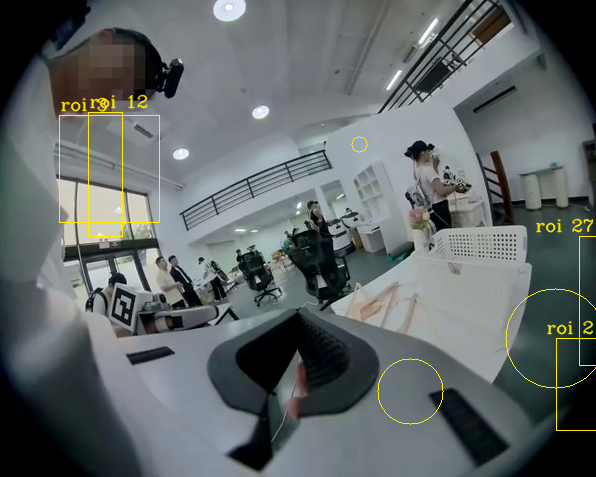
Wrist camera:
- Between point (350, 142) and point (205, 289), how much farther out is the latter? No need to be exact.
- 111 centimeters.
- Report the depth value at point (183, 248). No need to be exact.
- Point (183, 248) sits about 425 centimeters away.
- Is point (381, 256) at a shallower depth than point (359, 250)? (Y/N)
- Y
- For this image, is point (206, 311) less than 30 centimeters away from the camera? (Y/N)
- Y
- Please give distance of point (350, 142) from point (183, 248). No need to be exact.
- It comes to 623 centimeters.
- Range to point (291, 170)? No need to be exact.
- Somewhere near 464 centimeters.
